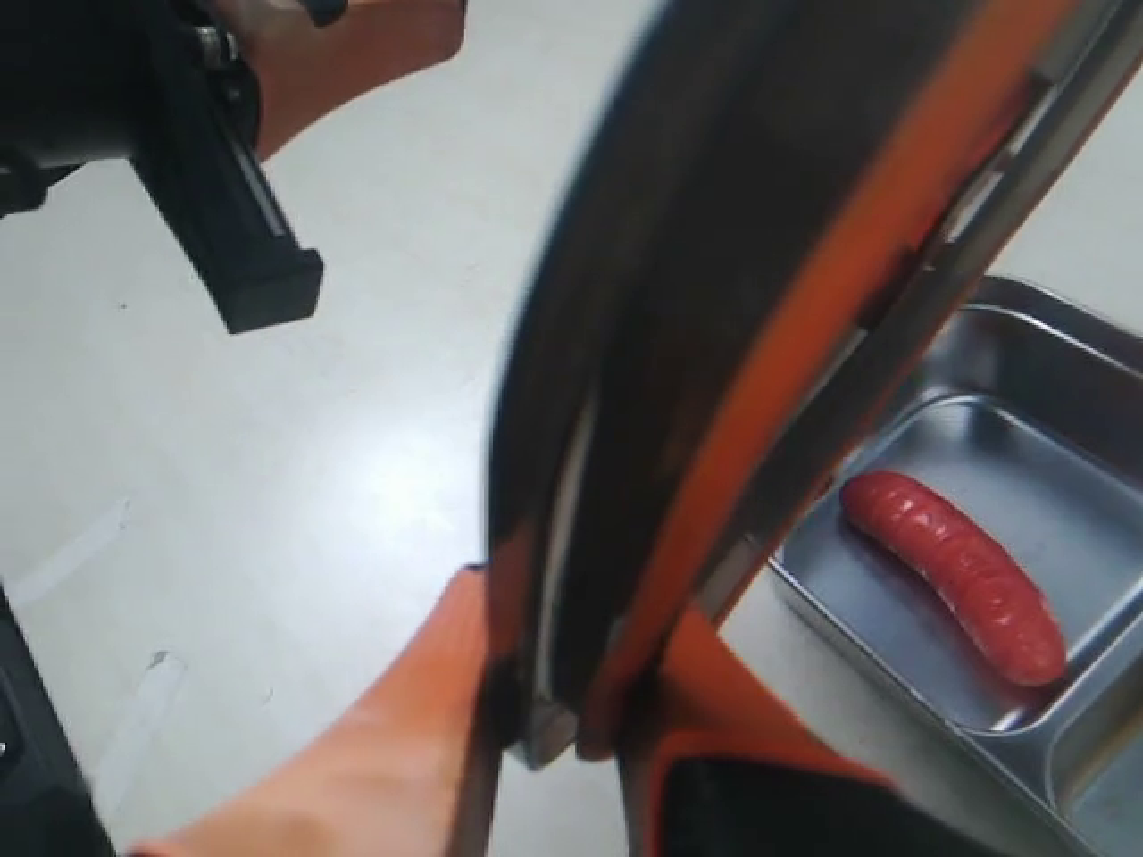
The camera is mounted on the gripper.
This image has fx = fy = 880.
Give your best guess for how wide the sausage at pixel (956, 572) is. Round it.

About 1 inch

